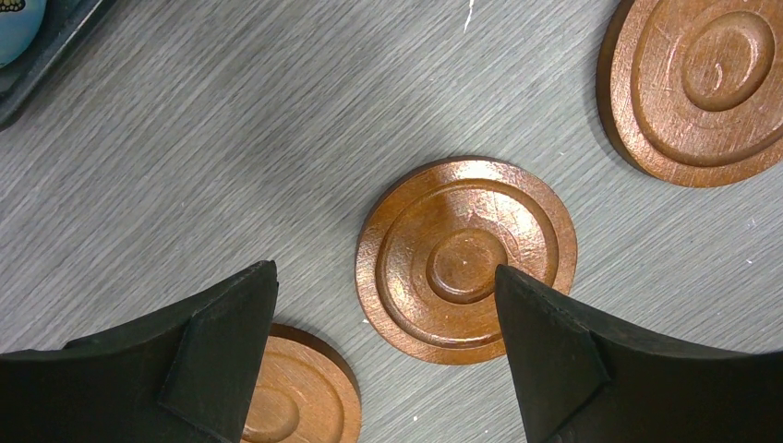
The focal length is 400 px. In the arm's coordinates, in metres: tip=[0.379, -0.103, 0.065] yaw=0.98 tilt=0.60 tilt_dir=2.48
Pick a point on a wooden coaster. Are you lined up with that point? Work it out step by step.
Wooden coaster: pixel (468, 217)
Spot straight below the gripper: (381, 239)
Gap right in the picture: about 0.041 m
Gap up in the picture: about 0.009 m
Picture right, in the arm's axes = (cos(yaw), sin(yaw)) = (cos(0.98), sin(0.98)) = (0.557, 0.830)
Picture up, in the arm's axes = (-sin(yaw), cos(yaw)) = (-0.830, 0.557)
Move = gap right * picture right + gap up * picture up = 0.041 * (0.557, 0.830) + 0.009 * (-0.830, 0.557) = (0.015, 0.039) m
Goal = tip + move = (0.379, -0.103) + (0.015, 0.039) = (0.394, -0.064) m
Distance to move = sqrt(0.015^2 + 0.039^2) = 0.042 m
Lined up (within 0.02 m)? 0.042 >= 0.02, so no
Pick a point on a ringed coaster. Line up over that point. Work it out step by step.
Ringed coaster: pixel (306, 406)
Spot straight below the gripper: (381, 239)
Gap right in the picture: about -0.042 m
Gap up in the picture: about -0.098 m
Picture right, in the arm's axes = (cos(yaw), sin(yaw)) = (cos(0.98), sin(0.98)) = (0.557, 0.830)
Picture up, in the arm's axes = (-sin(yaw), cos(yaw)) = (-0.830, 0.557)
Move = gap right * picture right + gap up * picture up = -0.042 * (0.557, 0.830) + (-0.098) * (-0.830, 0.557) = (0.058, -0.089) m
Goal = tip + move = (0.379, -0.103) + (0.058, -0.089) = (0.437, -0.192) m
Distance to move = sqrt(0.058^2 + (-0.089)^2) = 0.106 m
Lined up to begin with (within 0.02 m)? 0.106 >= 0.02, so no
